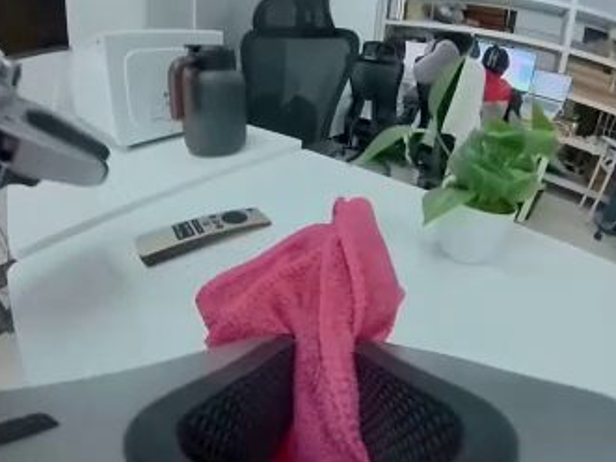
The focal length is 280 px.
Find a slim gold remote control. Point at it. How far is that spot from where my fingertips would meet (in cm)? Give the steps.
Where the fingertips would meet: at (309, 334), depth ≈ 10.7 cm
Slim gold remote control: at (201, 230), depth ≈ 32.9 cm
Ahead = object depth − fingertip depth = 32.9 − 10.7 = 22.2 cm
Right of the fingertips ≈ -14.8 cm
Down from the fingertips ≈ -1.9 cm
Straight-line distance = √(ahead² + right² + down²) = √(22.2² + (-14.8)² + (-1.9)²) = 26.7 cm
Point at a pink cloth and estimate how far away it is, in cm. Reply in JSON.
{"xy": [309, 341], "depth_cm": 10.2}
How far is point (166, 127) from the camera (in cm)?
60.5
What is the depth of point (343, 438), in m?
0.085
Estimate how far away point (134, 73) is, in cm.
49.4
